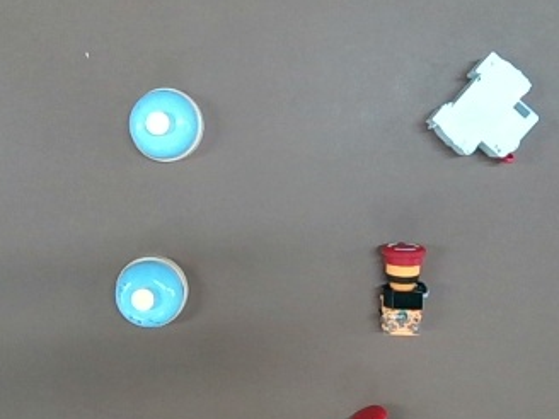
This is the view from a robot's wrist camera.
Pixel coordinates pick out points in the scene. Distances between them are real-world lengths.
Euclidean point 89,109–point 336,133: 0.222m
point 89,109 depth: 0.592m
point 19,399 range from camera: 0.616m
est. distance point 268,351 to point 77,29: 0.335m
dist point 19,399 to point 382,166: 0.403m
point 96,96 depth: 0.591m
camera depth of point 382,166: 0.582m
